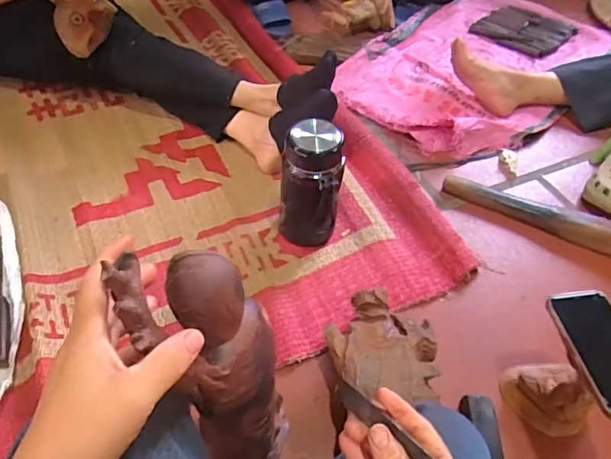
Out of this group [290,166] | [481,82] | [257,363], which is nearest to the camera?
[257,363]

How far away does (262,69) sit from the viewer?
3.896 ft

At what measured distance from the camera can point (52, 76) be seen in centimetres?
106.1

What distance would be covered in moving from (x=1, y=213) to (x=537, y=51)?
125.8 cm

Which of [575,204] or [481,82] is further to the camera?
[481,82]

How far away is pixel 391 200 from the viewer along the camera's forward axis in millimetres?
935

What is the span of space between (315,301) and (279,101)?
15.09 inches

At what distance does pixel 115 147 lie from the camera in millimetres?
991

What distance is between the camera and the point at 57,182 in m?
0.921

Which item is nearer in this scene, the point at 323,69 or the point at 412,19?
the point at 323,69

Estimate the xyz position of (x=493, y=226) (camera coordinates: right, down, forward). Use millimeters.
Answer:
(331, -6, 894)

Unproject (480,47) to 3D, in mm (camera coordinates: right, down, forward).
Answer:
(448, -465, 1299)

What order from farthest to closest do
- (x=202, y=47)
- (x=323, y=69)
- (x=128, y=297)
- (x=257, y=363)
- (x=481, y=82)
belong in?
(x=202, y=47) → (x=481, y=82) → (x=323, y=69) → (x=257, y=363) → (x=128, y=297)

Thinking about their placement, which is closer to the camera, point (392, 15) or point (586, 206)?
point (586, 206)

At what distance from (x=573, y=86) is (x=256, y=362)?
1081 millimetres

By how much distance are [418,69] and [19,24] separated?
85.0 centimetres

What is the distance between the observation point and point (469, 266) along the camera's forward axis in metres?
0.828

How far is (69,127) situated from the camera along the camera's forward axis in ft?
3.355

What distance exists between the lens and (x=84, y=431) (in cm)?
25.9

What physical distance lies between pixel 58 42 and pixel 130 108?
17.6 cm

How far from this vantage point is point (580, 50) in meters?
1.317

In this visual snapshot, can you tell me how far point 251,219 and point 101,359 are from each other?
634mm

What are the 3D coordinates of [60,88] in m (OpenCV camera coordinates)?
(-0.537, -0.309, 1.112)
